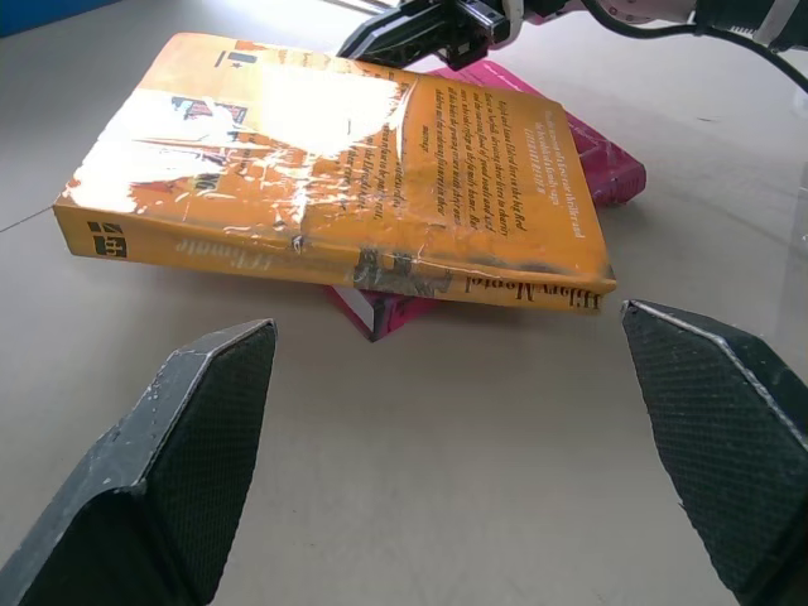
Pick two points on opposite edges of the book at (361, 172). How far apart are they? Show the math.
True size ~ 22.1 cm
Edges: (97, 139), (592, 202)
Size in the image = sqrt((592 - 97)**2 + (202 - 139)**2) = 499 px
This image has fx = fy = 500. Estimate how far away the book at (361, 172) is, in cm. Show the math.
Distance = focal length * true size / size in the image = 500 * 22.1 / 499 = 22.1 cm
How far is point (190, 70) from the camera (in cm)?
24.7
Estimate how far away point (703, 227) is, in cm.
32.0
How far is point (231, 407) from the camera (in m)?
0.077
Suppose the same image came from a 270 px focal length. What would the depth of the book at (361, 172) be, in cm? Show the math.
Distance = focal length * true size / size in the image = 270 * 22.1 / 499 = 12.0 cm
